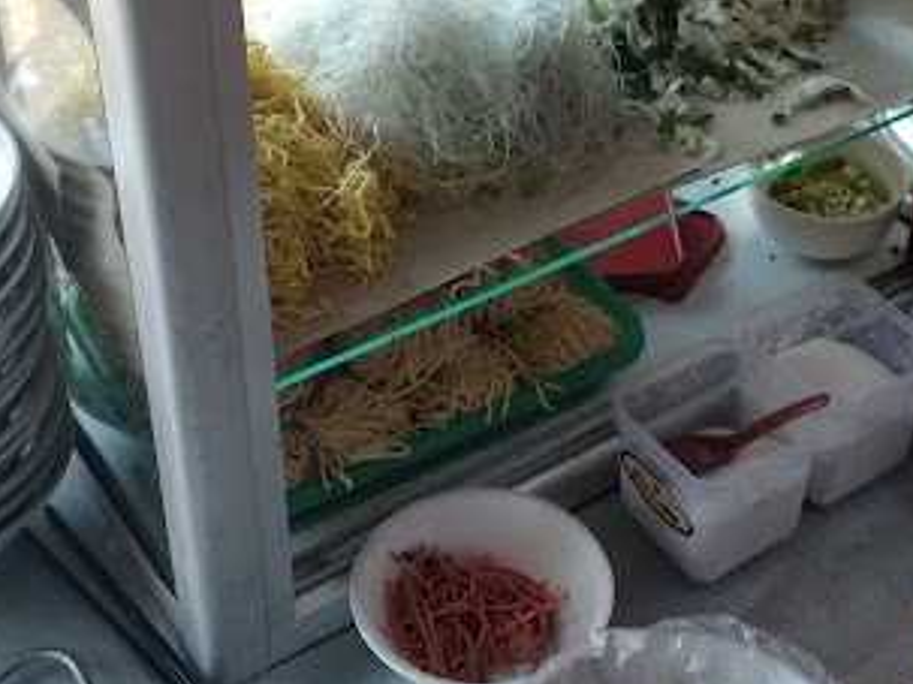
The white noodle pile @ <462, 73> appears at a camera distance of 4.0 ft.
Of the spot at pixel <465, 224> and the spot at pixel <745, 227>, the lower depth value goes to the spot at pixel <465, 224>.
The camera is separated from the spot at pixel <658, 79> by 4.4 ft.
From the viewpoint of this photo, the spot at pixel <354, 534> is 4.0 ft away.
